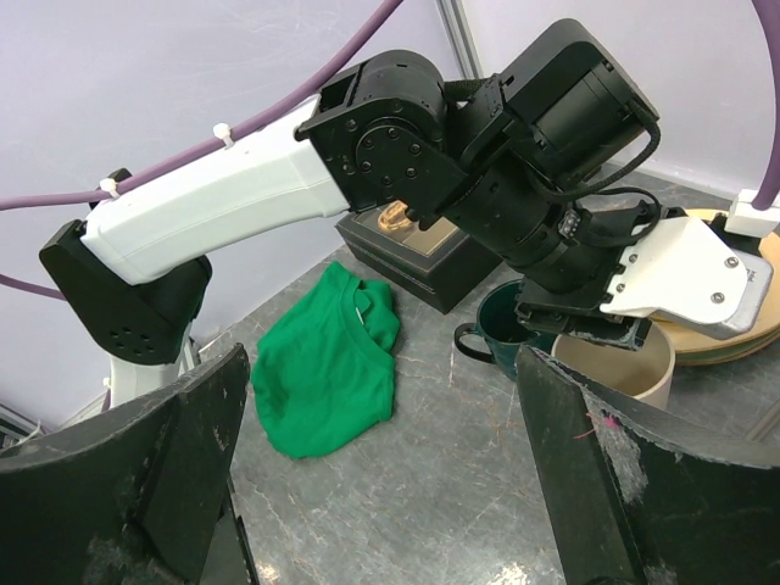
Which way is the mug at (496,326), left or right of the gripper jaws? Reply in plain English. To grasp the mug at (496,326), the jaws have to slide right.
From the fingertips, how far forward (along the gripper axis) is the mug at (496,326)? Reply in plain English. The gripper's remaining advance to be level with the mug at (496,326) is 0.242 meters.
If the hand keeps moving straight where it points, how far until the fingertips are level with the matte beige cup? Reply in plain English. In the gripper's forward direction, the gap from the tips to the matte beige cup measures 0.136 meters.
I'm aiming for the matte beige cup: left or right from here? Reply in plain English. For alignment with the matte beige cup, the direction of travel is right.
